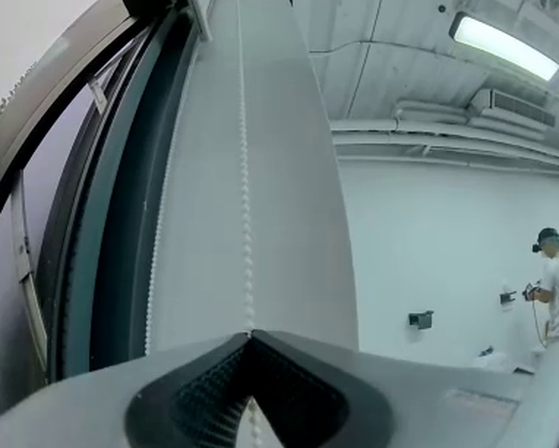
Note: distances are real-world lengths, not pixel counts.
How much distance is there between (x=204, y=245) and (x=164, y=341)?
120 millimetres

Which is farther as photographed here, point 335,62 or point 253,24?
point 335,62

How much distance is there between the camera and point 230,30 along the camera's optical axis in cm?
40.1

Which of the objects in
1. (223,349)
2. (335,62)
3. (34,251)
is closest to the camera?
(223,349)

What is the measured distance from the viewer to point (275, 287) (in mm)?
227

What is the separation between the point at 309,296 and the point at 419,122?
6.715ft

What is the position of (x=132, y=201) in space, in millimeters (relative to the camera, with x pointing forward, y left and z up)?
(220, 169, 28)

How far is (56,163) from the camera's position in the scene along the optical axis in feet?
0.761

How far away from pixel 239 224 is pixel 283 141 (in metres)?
0.129

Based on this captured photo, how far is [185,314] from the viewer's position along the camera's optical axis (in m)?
0.216

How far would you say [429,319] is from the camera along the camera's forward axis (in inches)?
59.82

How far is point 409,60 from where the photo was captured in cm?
140.8

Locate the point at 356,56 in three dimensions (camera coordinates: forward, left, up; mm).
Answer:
(1403, -605, 1223)

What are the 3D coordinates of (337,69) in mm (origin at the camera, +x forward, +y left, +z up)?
(1511, -477, 1176)

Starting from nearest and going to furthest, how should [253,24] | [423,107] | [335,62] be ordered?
[253,24], [335,62], [423,107]

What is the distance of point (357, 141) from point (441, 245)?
1177mm

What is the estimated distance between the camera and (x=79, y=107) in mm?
268

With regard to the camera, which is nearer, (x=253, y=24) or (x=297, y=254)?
(x=297, y=254)

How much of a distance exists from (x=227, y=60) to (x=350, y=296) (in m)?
0.439

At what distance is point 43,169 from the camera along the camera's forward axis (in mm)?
225

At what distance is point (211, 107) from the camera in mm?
312

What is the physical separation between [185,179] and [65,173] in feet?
0.621

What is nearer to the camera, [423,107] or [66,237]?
[66,237]
